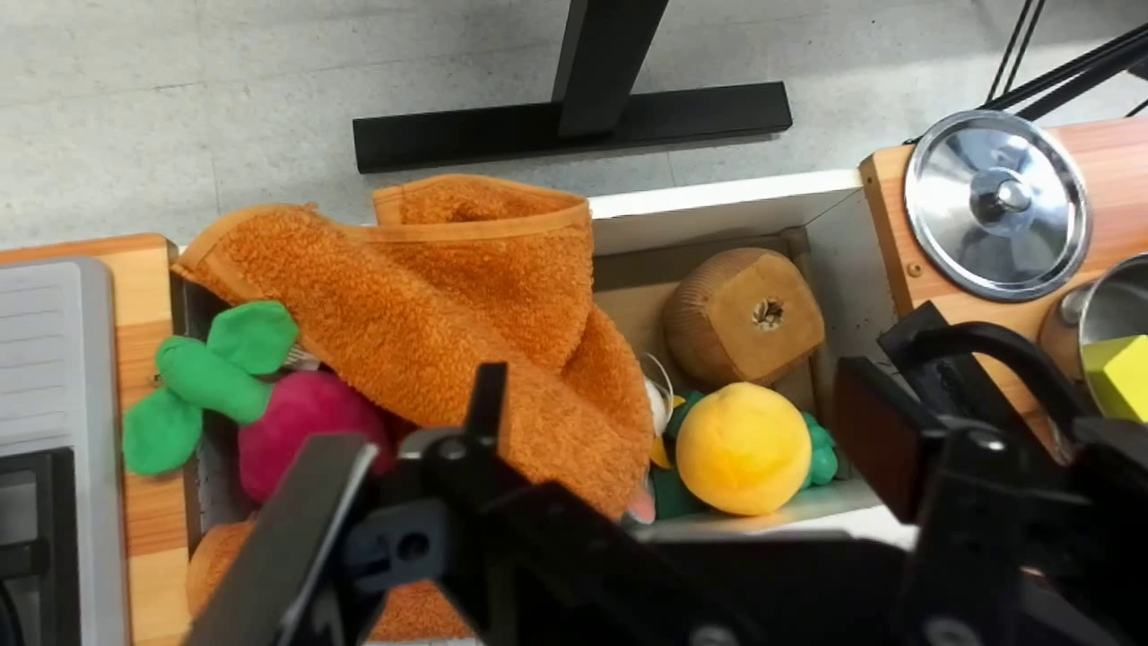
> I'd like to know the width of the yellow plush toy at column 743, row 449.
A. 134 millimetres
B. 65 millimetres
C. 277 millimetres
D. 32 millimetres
B.
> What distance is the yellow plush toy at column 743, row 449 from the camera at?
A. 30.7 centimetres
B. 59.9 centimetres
A.
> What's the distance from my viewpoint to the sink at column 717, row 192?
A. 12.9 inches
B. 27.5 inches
A.
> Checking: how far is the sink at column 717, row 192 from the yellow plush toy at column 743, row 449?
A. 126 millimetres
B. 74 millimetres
A.
